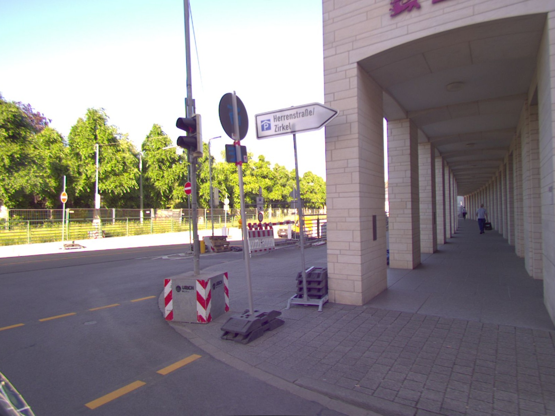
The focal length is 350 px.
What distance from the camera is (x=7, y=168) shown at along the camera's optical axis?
23548 millimetres

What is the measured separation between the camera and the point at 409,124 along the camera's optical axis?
8538 millimetres

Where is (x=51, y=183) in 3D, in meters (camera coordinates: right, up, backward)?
(-21.81, 2.27, -32.85)

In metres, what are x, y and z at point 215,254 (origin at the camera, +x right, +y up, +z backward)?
(-3.00, -2.19, -16.62)

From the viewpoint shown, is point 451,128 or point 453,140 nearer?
point 451,128

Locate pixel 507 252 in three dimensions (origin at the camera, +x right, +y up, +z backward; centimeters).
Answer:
(778, -145, -1190)

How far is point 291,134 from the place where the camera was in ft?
17.2

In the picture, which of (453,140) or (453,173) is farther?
(453,173)

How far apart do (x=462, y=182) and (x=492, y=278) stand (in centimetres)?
2573

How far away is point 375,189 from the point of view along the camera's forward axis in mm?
5757

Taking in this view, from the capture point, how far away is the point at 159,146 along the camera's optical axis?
3432cm

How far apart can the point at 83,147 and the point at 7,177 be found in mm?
6137

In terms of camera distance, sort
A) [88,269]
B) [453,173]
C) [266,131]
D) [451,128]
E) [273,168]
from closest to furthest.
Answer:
[266,131] < [451,128] < [88,269] < [453,173] < [273,168]

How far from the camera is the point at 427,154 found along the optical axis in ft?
37.7

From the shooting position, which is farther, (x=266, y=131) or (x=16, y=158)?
(x=16, y=158)

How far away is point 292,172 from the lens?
6687 cm

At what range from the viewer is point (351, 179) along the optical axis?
5.28m

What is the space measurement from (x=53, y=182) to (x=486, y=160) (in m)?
35.3

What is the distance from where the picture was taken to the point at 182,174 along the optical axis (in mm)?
34791

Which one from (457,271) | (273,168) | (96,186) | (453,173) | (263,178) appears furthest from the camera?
(273,168)

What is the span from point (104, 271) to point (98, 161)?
2200 centimetres

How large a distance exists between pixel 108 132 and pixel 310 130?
2864 cm

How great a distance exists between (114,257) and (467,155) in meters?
16.6
